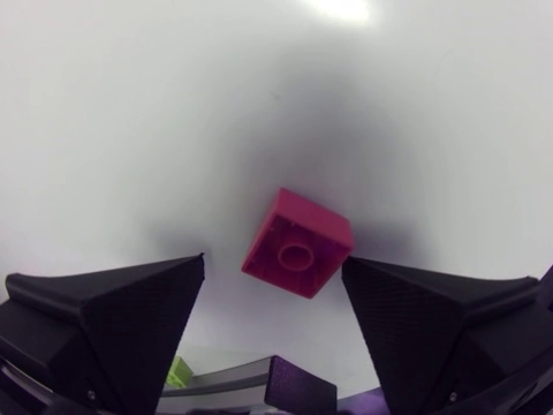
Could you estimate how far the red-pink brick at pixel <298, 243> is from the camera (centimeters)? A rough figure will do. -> 10 centimeters
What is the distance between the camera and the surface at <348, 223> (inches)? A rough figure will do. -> 4 inches
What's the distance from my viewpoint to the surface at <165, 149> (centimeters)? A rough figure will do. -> 10 centimeters
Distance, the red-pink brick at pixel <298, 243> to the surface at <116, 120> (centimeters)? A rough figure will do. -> 10 centimeters
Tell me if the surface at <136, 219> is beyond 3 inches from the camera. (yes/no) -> yes
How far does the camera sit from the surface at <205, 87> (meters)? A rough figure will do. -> 0.09 meters
